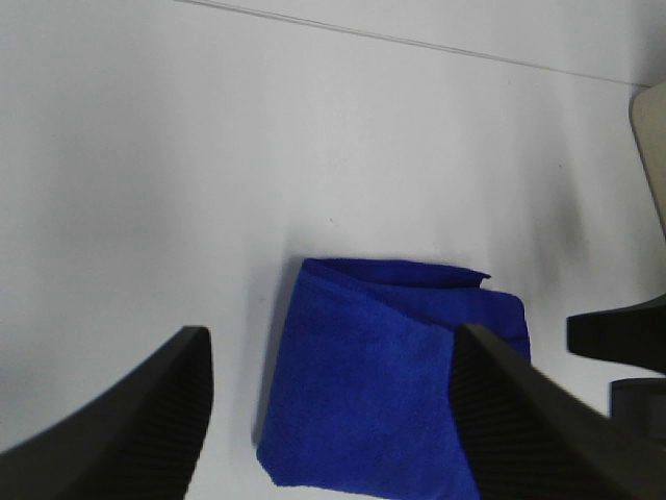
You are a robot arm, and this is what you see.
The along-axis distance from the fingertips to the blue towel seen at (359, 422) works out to 4 in.
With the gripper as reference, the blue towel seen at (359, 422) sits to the right.
